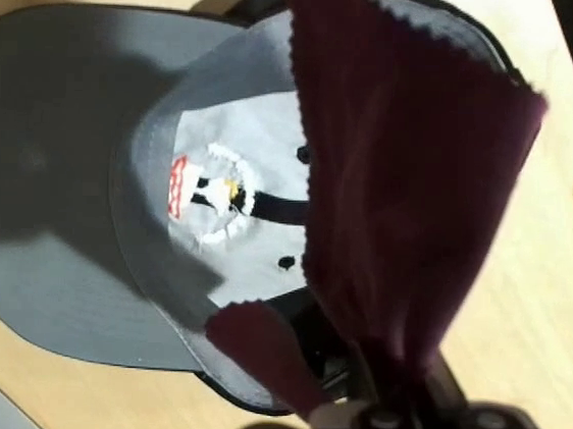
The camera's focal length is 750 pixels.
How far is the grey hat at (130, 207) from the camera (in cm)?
34.4
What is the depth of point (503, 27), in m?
0.355
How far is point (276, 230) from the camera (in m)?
0.380
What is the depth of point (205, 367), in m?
0.366
